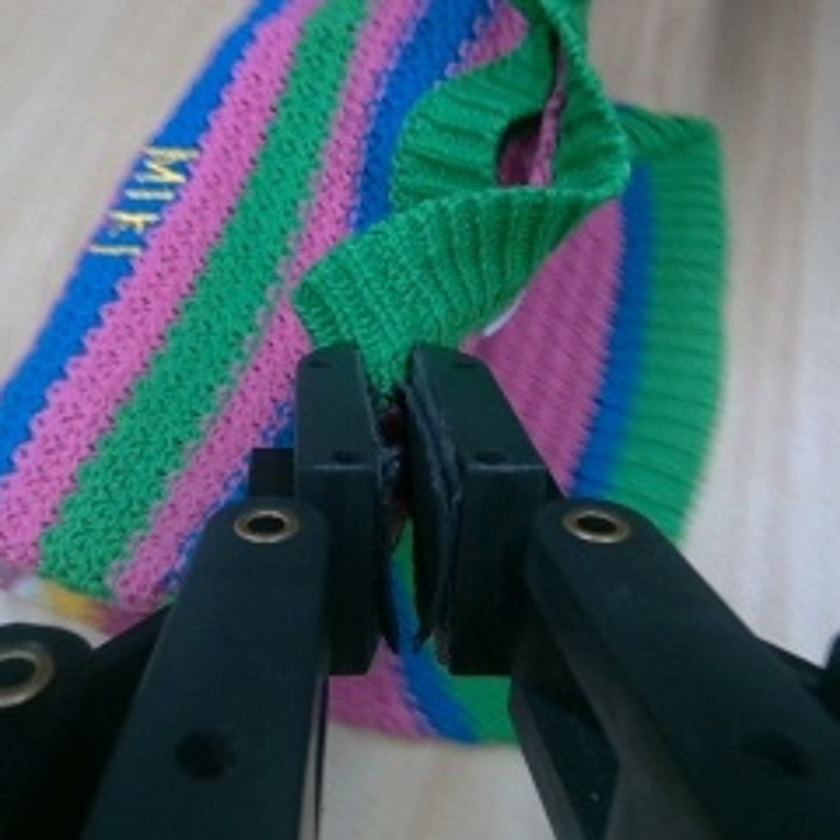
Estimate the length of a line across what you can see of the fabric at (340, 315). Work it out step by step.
True size ≈ 14.4 cm
Edge pixels: (50, 315), (719, 315)
Size in pixels = 719 − 50 = 669 px
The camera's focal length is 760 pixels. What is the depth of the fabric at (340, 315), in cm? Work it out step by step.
Distance from the camera = focal length × true size / size in pixels = 760 × 14.4 / 669 = 16.4 cm
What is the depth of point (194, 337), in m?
0.144
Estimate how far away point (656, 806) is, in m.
0.052
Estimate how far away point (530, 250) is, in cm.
12.2
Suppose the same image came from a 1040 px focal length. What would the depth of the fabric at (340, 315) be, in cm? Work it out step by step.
Distance from the camera = focal length × true size / size in pixels = 1040 × 14.4 / 669 = 22.4 cm
